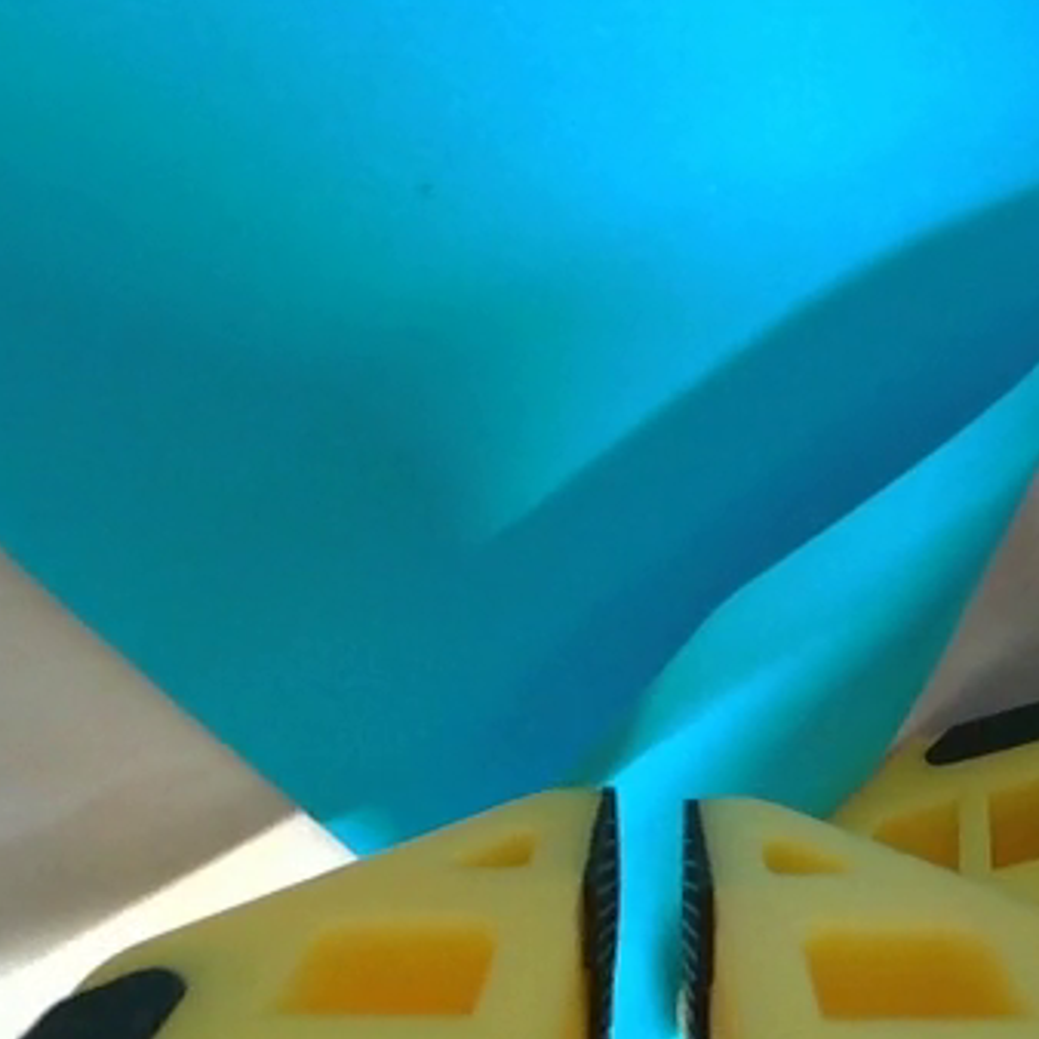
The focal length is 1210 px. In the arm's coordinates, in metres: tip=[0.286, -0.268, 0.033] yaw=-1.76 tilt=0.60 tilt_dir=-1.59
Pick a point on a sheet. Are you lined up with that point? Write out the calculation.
Sheet: at (453, 124)
Where the gripper would land if lowered vertically: (543, 736)
Offset right in the picture ~ -0.005 m
Offset up in the picture ~ 0.054 m
Picture right, in the arm's axes = (cos(yaw), sin(yaw)) = (cos(-1.76), sin(-1.76)) = (-0.188, -0.982)
Picture up, in the arm's axes = (-sin(yaw), cos(yaw)) = (0.982, -0.188)
Move = offset right * picture right + offset up * picture up = -0.005 * (-0.188, -0.982) + 0.054 * (0.982, -0.188) = (0.054, -0.005) m
Target = tip + move = (0.286, -0.268) + (0.054, -0.005) = (0.340, -0.273) m
Distance to move = sqrt(0.054**2 + (-0.005)**2) = 0.054 m
Lined up (within 0.02 m)? 0.054 >= 0.02, so no
